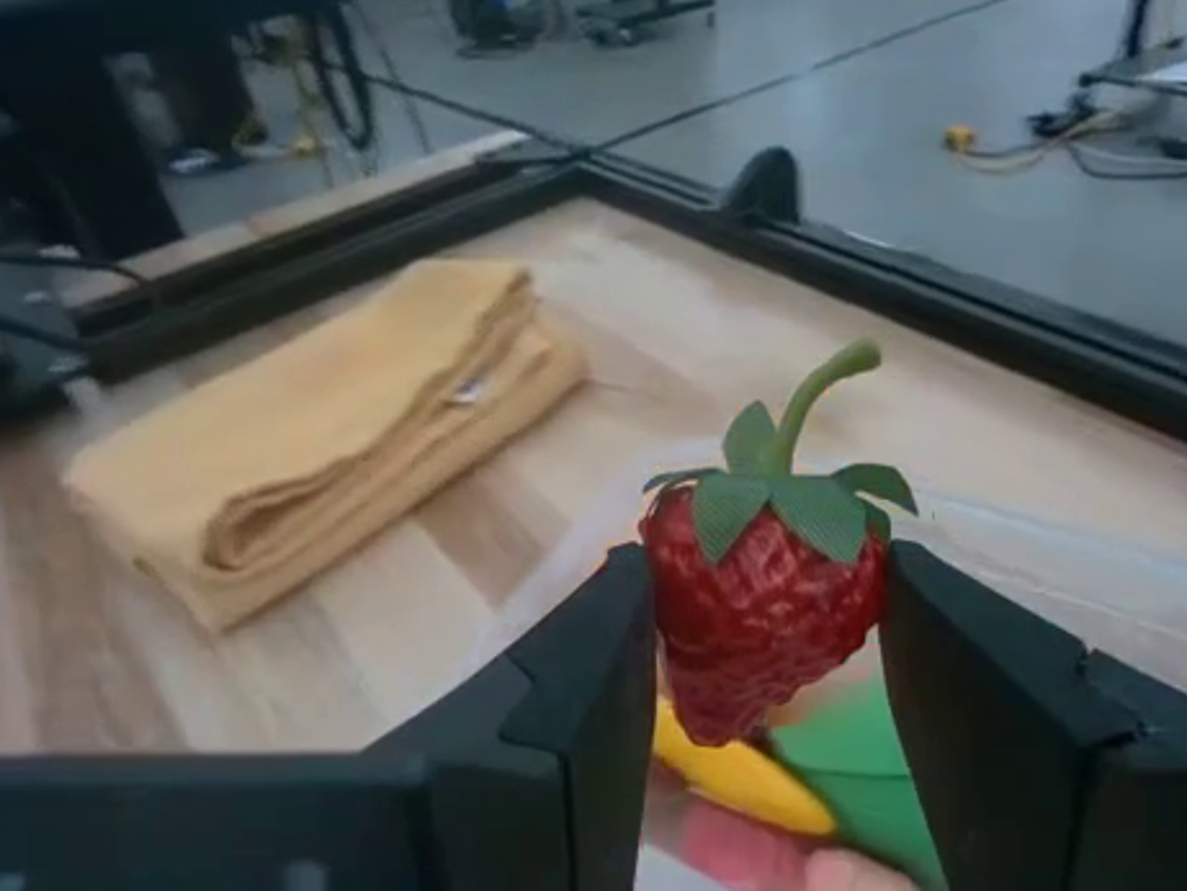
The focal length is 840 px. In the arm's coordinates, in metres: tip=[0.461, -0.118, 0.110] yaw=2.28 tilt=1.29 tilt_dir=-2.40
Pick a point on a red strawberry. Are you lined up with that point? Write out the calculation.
Red strawberry: at (760, 590)
Going straight down, the gripper lands at: (766, 575)
Gap right in the picture ≈ -0.001 m
Gap up in the picture ≈ -0.009 m
Picture right, in the arm's axes = (cos(yaw), sin(yaw)) = (cos(2.28), sin(2.28)) = (-0.651, 0.759)
Picture up, in the arm's axes = (-sin(yaw), cos(yaw)) = (-0.759, -0.651)
Move = gap right × picture right + gap up × picture up = -0.001 × (-0.651, 0.759) + (-0.009) × (-0.759, -0.651) = (0.007, 0.005) m
Target = tip + move = (0.461, -0.118) + (0.007, 0.005) = (0.468, -0.113) m
Length of the move = √(0.007² + 0.005²) = 0.009 m
Lined up (within 0.02 m)? 0.009 < 0.02, so yes
